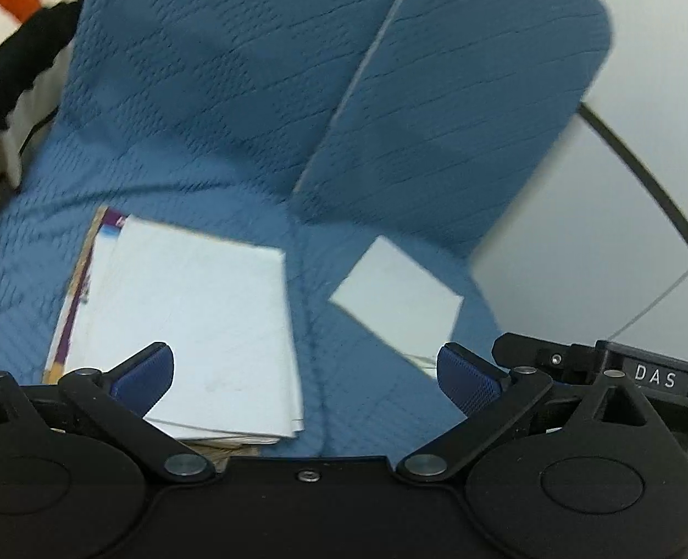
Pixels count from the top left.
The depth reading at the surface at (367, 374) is 18.2 inches.
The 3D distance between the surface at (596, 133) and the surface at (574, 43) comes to 7.8 inches.
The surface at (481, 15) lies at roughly 16.3 inches from the camera.
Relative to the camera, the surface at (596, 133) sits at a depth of 23.8 inches.
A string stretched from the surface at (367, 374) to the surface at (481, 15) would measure 18.1 inches.
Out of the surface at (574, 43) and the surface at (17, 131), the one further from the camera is the surface at (574, 43).
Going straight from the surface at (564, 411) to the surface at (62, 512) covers 4.1 inches.
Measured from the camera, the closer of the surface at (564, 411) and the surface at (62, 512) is the surface at (62, 512).
